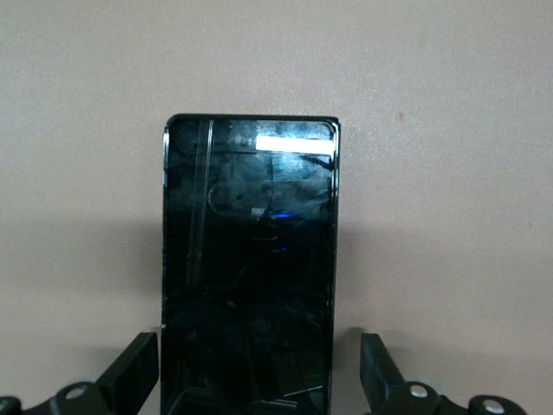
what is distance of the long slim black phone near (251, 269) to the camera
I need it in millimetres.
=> 137
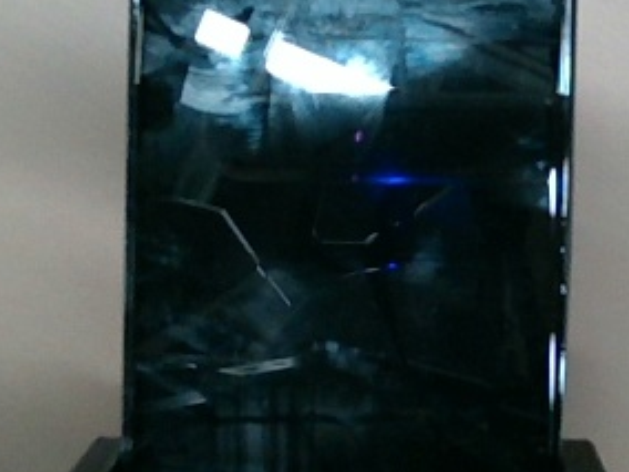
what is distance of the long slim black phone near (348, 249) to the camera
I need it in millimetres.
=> 136
